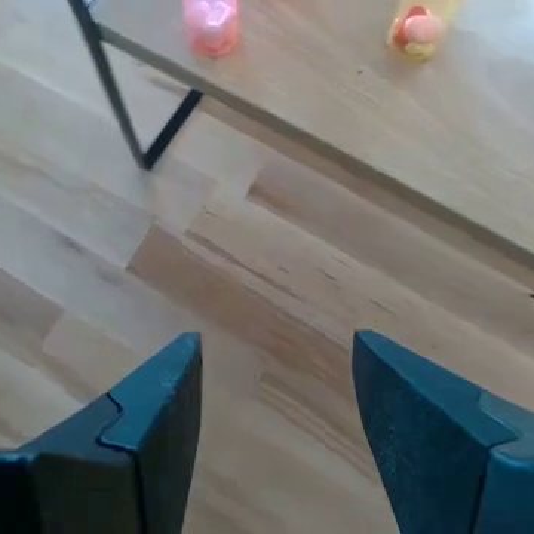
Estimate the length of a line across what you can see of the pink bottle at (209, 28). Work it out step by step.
Real size ≈ 2.1 cm
Edges: (187, 28), (238, 28)
Apparent size = 238 - 187 = 51 px
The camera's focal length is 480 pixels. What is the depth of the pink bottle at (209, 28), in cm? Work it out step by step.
Distance = focal length · real size / apparent size = 480 · 2.1 / 51 = 19.8 cm
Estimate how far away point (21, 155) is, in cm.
36.4
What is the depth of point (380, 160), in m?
0.197
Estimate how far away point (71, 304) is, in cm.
33.5
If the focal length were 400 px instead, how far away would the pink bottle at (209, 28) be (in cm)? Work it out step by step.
Distance = focal length · real size / apparent size = 400 · 2.1 / 51 = 16.5 cm
